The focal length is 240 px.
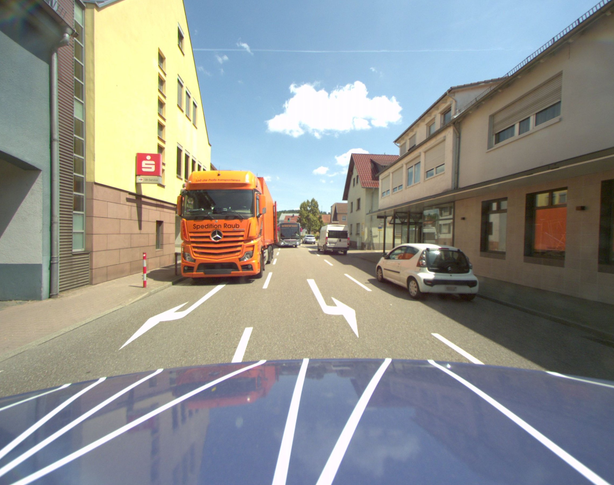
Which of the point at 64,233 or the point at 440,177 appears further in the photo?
the point at 440,177

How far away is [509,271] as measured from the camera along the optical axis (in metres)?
8.25

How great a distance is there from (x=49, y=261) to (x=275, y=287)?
549cm

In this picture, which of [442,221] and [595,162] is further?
[442,221]

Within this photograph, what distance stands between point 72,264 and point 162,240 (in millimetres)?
4638

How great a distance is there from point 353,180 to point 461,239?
2254cm

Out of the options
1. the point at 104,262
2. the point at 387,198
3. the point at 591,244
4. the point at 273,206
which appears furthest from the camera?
the point at 387,198

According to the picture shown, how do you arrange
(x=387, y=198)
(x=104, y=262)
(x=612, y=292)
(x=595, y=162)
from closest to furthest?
(x=595, y=162) < (x=612, y=292) < (x=104, y=262) < (x=387, y=198)

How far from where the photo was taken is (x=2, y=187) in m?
5.25

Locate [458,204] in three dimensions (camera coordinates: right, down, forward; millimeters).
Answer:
(6780, -1710, 10837)

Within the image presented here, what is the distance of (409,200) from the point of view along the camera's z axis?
1520 centimetres

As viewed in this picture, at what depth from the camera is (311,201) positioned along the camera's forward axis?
6682cm

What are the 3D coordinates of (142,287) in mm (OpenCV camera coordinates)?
(-5146, 1391, 7639)

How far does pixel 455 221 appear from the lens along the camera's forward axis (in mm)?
10952

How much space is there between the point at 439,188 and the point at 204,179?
1069cm

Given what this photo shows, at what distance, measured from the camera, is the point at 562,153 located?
6563mm

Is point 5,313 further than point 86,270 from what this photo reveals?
No

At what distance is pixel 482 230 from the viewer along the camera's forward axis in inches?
374

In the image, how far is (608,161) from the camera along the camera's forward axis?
4.60 m

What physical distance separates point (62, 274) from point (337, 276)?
8455mm

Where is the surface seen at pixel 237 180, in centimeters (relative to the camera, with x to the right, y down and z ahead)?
(-228, -203, 796)

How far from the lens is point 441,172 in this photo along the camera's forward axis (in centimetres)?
1389

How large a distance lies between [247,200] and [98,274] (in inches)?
203
